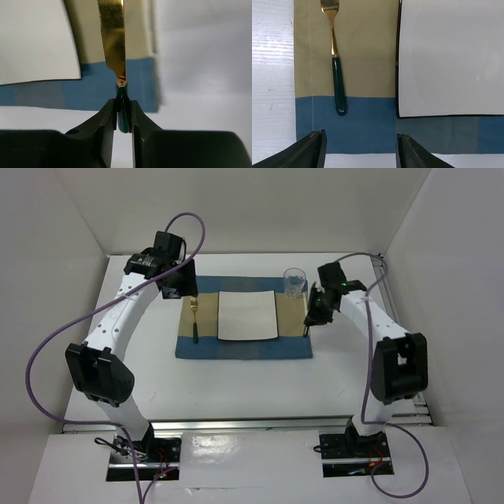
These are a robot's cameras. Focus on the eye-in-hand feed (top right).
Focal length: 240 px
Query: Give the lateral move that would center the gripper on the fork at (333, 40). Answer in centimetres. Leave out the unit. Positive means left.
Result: 4.4
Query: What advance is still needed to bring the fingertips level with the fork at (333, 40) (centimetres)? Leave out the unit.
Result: 19.8
